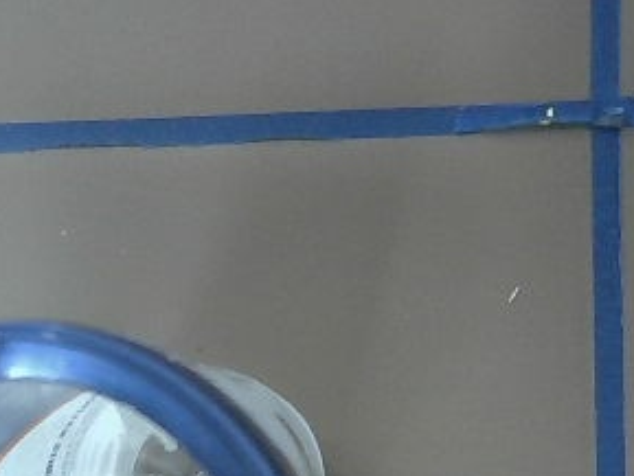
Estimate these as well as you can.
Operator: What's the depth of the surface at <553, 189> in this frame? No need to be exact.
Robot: 35cm.
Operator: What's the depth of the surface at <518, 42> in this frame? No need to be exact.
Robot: 35cm.
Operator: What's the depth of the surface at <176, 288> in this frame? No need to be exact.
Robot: 34cm.
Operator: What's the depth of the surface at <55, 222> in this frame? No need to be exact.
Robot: 33cm.
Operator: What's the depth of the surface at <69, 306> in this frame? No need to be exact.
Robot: 33cm.
